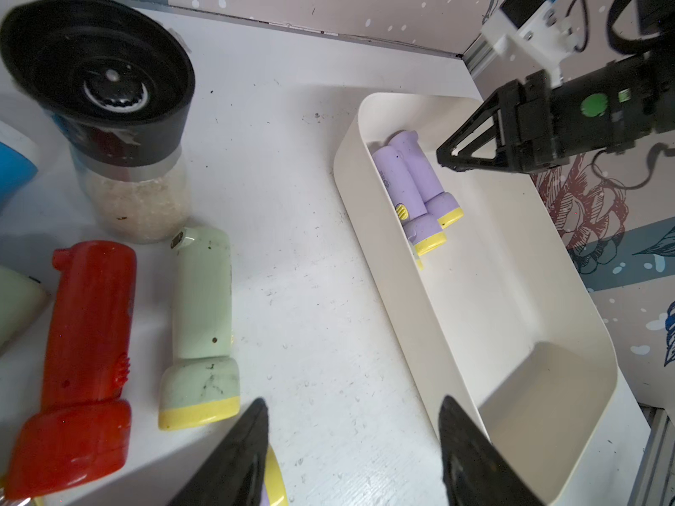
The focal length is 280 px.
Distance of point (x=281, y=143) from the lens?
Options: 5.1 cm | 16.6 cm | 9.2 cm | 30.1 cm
30.1 cm
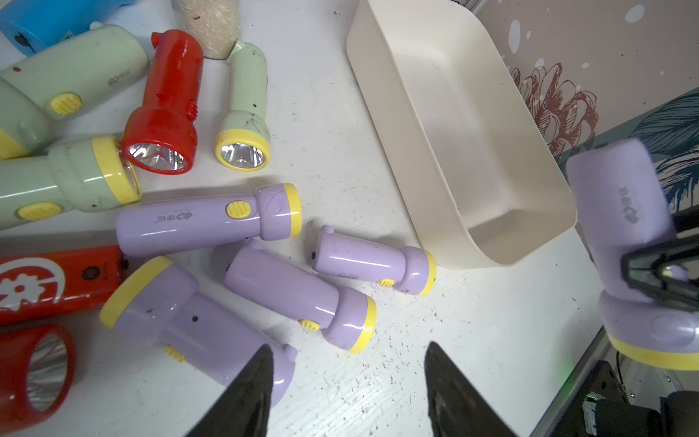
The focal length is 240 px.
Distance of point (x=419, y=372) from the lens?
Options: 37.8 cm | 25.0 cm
25.0 cm
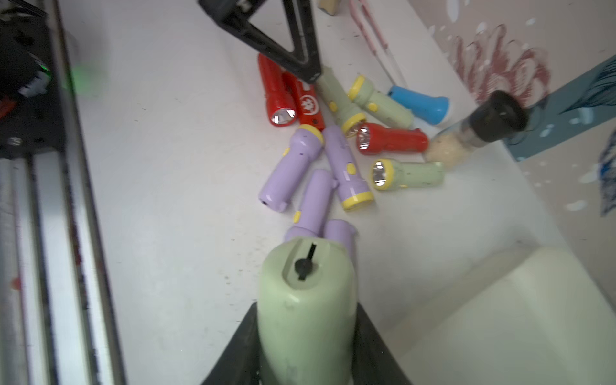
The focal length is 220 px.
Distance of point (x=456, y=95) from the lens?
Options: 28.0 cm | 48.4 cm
48.4 cm
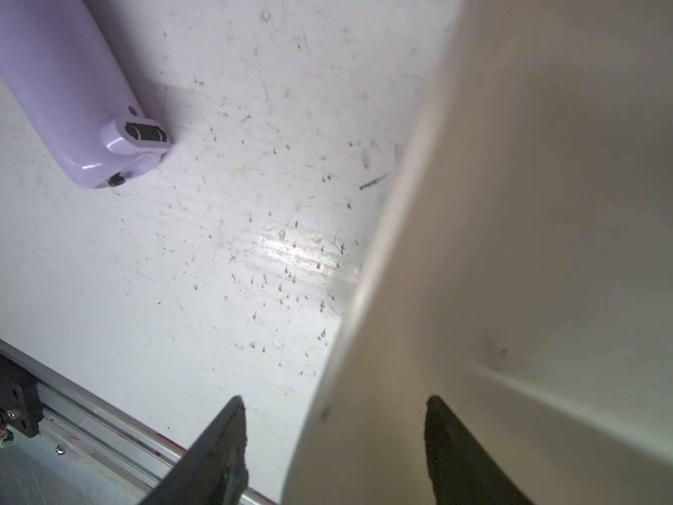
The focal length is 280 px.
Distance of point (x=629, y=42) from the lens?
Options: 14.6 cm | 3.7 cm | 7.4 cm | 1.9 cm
7.4 cm
